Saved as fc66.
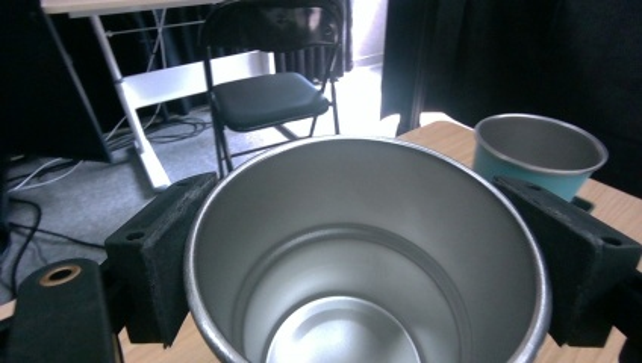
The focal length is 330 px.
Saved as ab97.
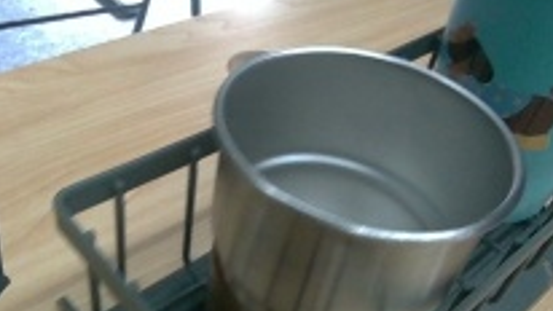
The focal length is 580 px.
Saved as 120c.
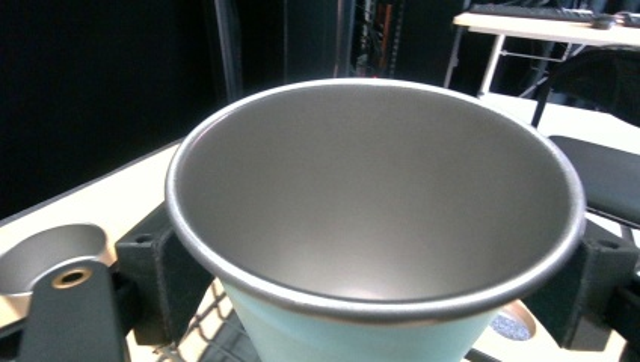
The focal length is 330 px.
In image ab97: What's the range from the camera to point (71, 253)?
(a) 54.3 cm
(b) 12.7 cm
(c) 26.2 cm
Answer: c
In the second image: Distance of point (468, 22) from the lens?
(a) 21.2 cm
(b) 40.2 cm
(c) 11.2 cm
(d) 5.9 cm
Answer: a
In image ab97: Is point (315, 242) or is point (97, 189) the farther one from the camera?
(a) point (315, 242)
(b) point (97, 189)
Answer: b
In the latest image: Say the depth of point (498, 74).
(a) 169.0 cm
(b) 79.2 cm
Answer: a
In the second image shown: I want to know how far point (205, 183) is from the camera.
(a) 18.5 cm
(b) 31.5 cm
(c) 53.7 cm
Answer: b
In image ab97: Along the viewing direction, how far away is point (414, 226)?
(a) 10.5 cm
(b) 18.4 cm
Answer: b
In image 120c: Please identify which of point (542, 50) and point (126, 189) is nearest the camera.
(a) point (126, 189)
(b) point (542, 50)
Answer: a
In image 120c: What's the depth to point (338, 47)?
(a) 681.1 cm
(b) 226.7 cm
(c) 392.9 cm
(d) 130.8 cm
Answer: d
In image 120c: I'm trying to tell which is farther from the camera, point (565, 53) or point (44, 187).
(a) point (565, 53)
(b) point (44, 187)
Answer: a
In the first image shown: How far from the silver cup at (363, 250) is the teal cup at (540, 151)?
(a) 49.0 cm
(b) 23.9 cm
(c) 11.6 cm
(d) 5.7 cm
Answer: b
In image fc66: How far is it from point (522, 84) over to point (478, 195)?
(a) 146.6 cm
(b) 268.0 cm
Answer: a
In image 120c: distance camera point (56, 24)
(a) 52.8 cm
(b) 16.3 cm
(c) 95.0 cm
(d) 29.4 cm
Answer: c
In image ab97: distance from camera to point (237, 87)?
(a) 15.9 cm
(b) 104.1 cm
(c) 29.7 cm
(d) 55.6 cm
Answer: a
